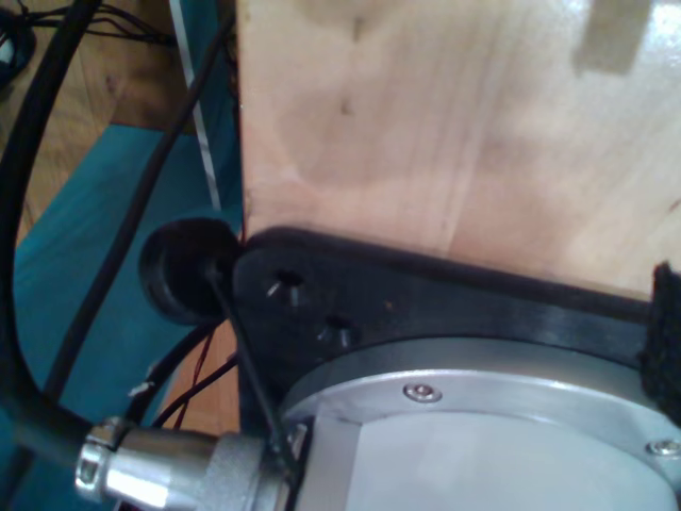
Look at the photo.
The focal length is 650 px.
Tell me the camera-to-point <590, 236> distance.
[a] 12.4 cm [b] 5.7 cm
[a]
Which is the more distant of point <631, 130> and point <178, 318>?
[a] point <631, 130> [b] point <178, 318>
[b]
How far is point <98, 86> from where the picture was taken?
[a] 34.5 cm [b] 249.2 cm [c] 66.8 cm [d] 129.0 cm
[d]
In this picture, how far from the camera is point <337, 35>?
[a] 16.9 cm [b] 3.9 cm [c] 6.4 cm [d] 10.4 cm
[d]
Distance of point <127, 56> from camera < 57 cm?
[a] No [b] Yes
[a]
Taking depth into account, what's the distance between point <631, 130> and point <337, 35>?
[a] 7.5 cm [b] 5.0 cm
[b]
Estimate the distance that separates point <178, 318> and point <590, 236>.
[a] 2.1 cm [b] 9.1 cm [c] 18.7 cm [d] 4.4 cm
[b]
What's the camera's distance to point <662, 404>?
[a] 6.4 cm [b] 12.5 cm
[b]
